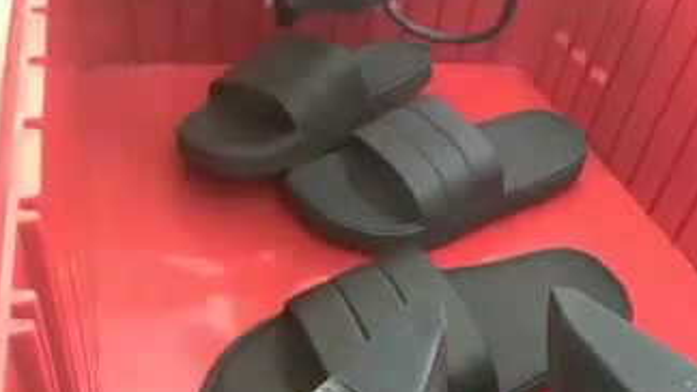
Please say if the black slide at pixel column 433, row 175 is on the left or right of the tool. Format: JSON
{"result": "left"}
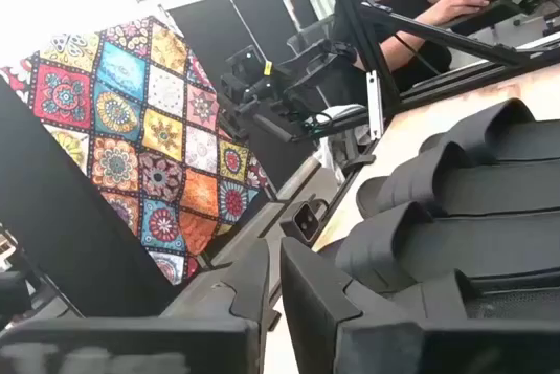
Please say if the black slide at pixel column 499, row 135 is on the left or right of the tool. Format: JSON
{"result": "right"}
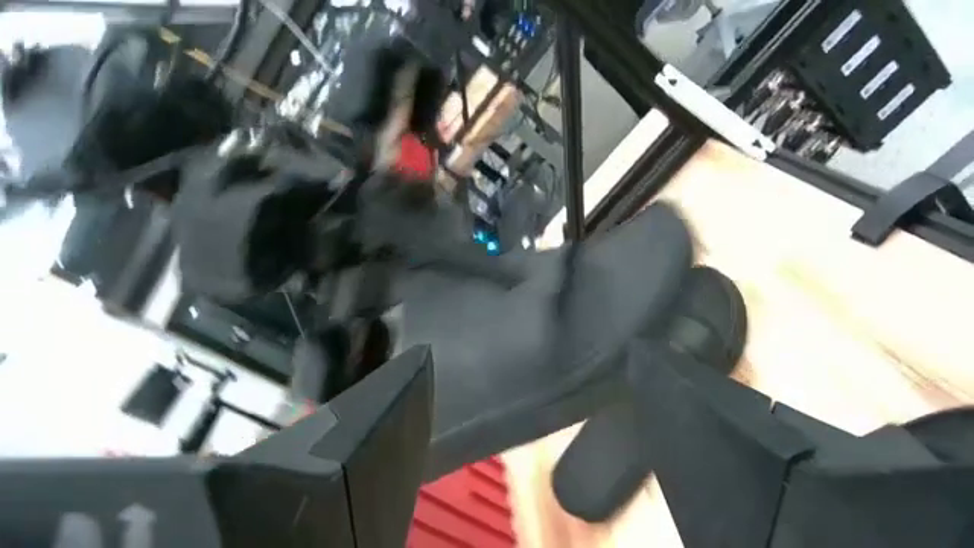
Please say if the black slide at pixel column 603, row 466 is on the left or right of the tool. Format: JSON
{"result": "right"}
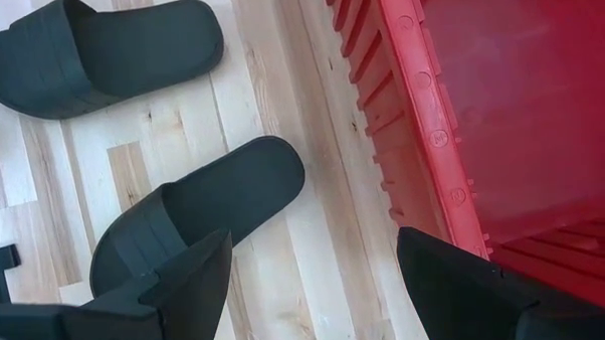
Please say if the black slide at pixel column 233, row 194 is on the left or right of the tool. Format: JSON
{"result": "left"}
